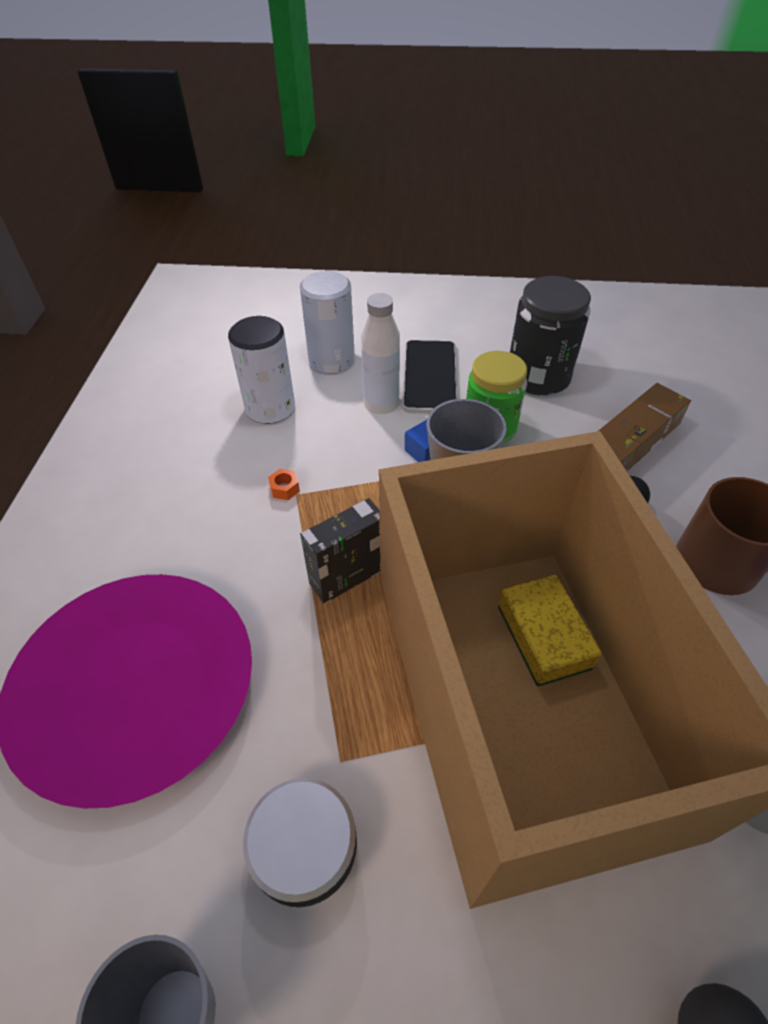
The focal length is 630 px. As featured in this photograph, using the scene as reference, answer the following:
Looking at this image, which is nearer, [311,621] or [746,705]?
[746,705]

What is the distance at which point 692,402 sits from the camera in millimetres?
833

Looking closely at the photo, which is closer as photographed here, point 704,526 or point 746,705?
point 746,705

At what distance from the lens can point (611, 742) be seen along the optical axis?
54.5 centimetres

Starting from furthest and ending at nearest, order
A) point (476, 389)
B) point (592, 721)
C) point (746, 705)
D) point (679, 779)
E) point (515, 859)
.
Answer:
point (476, 389) → point (592, 721) → point (679, 779) → point (746, 705) → point (515, 859)

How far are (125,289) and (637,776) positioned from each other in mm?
2247

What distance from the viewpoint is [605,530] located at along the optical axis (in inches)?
21.58

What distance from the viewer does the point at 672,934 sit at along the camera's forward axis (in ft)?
1.507

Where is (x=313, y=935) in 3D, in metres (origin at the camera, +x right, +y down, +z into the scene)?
(-0.052, 0.311, 0.460)

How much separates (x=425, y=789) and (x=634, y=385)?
0.607 m

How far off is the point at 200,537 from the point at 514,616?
0.350 m

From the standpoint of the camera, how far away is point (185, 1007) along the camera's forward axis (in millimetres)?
431

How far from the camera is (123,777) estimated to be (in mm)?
521

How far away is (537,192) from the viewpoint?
2.656m

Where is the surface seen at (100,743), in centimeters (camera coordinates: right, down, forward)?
(-24.7, 20.2, 54.7)

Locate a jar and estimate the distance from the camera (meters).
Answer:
(550, 331), 0.760 meters

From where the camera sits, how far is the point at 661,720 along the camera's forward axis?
51.3 centimetres

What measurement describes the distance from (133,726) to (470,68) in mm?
4277
